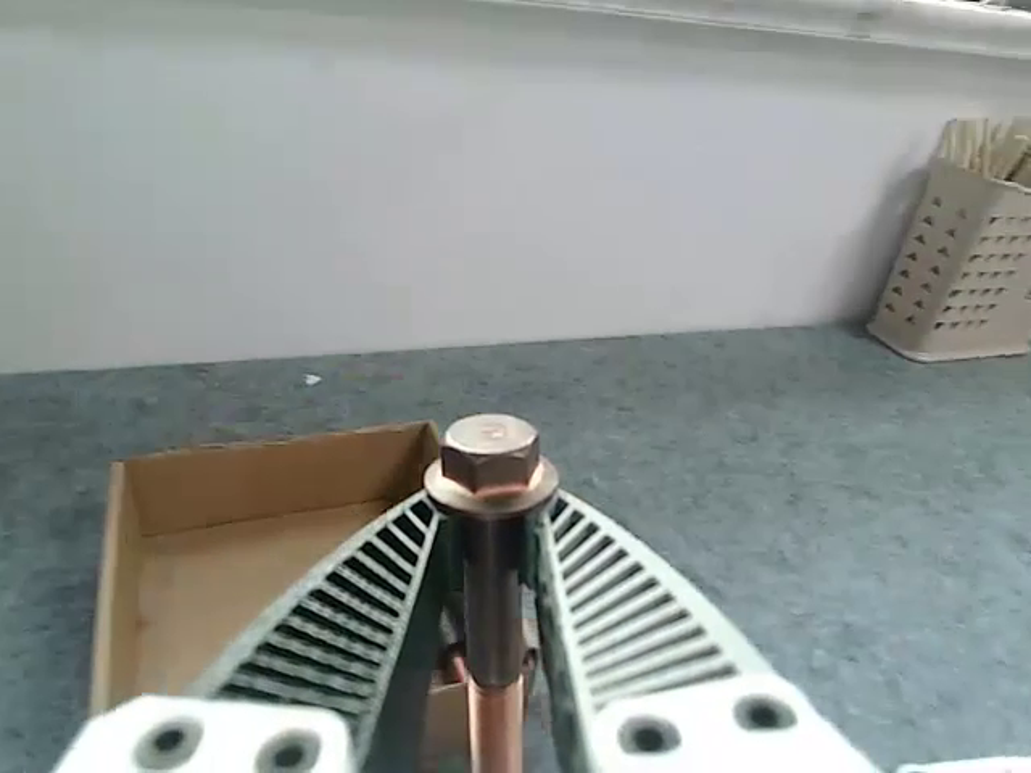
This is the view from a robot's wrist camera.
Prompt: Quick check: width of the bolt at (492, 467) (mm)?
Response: Just about 15 millimetres.

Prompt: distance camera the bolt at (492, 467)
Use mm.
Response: Somewhere near 110 millimetres.

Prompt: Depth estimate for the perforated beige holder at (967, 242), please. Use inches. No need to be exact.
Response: Roughly 22 inches.

